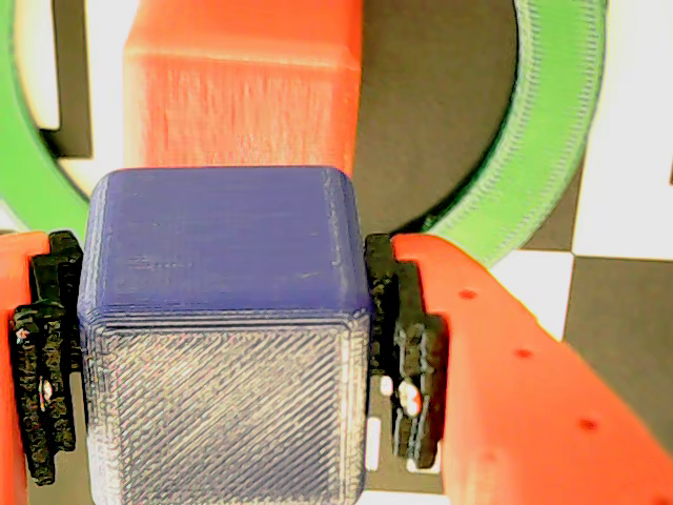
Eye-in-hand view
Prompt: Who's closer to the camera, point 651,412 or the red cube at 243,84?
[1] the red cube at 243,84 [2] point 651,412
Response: 1

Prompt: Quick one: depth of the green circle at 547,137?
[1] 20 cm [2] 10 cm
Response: 2

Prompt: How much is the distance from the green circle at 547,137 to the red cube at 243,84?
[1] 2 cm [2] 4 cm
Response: 2

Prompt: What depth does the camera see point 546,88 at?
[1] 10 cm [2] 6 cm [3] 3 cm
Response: 1

